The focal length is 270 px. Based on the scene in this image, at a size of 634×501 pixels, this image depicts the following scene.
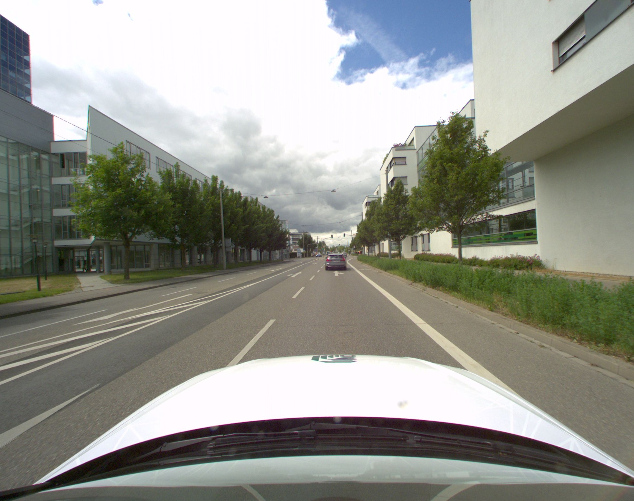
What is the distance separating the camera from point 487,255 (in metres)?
21.4

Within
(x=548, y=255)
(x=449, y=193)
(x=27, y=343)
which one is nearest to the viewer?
(x=27, y=343)

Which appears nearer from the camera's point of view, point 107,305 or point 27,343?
point 27,343

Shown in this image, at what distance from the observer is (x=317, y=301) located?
829 cm

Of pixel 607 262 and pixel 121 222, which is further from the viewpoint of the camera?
pixel 121 222

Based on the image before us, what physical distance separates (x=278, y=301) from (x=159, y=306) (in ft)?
12.8

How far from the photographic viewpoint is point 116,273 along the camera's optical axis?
2766 cm

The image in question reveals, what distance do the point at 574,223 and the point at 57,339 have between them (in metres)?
20.3

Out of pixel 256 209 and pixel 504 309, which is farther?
pixel 256 209

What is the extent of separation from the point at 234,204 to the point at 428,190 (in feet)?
98.8

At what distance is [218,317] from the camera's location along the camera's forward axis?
22.4ft

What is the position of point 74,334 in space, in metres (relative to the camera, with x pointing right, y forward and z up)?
(-5.32, 6.26, -1.82)

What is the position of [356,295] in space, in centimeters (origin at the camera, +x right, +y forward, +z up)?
(137, 926, -152)

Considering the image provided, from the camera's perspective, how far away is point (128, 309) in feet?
30.1

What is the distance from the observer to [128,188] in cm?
1977

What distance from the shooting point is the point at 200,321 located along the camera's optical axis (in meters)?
6.53

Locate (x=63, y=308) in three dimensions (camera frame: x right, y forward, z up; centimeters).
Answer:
(-990, 1114, -224)

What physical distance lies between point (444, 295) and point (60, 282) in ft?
85.8

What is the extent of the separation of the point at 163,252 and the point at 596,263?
41241 millimetres

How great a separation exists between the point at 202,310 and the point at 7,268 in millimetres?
36407

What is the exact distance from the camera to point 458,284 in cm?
813

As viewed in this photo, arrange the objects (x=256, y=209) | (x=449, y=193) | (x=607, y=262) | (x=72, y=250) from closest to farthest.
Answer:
(x=449, y=193), (x=607, y=262), (x=72, y=250), (x=256, y=209)

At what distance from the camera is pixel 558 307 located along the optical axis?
4586 mm
